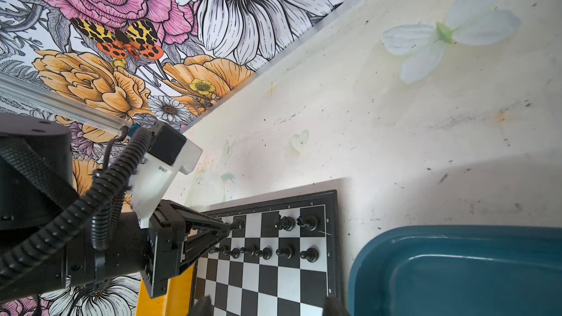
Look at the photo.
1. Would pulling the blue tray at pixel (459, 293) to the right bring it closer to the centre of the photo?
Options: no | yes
no
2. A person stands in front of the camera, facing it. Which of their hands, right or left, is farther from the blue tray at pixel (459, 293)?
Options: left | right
right
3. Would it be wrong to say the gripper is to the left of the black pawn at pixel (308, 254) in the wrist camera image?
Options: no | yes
no
